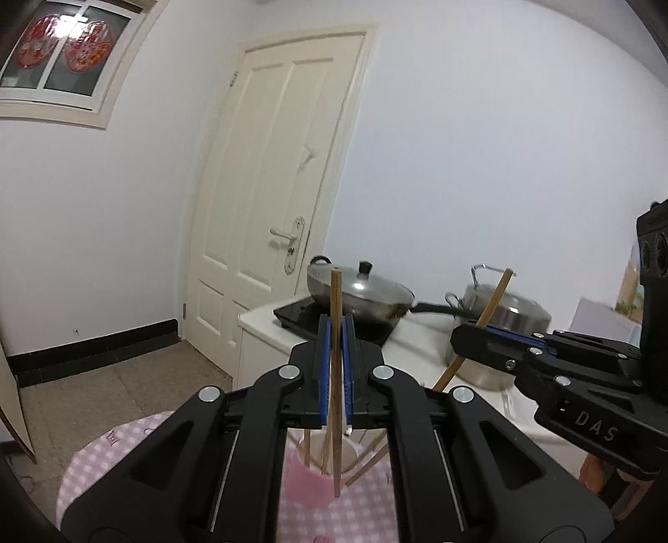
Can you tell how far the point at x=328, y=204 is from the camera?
about 102.9 cm
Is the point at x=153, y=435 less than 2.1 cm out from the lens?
no
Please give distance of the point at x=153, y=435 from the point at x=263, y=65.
about 165.8 cm
